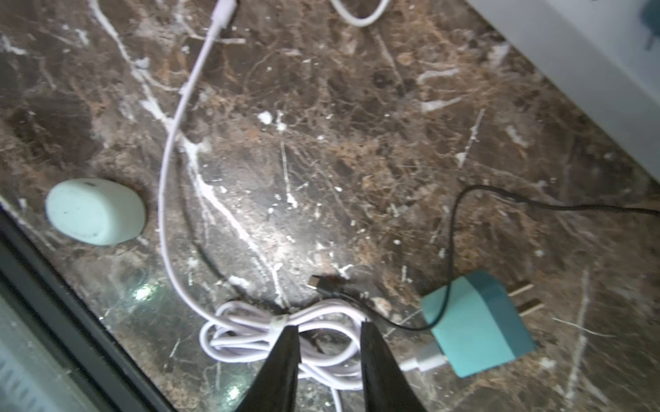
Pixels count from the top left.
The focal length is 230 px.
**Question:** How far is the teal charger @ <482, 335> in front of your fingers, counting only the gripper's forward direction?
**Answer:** about 0.021 m

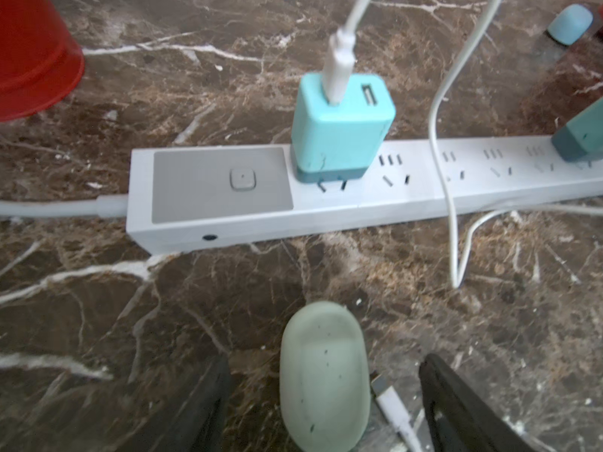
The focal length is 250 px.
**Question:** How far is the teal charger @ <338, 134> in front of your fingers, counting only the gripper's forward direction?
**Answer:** about 0.051 m

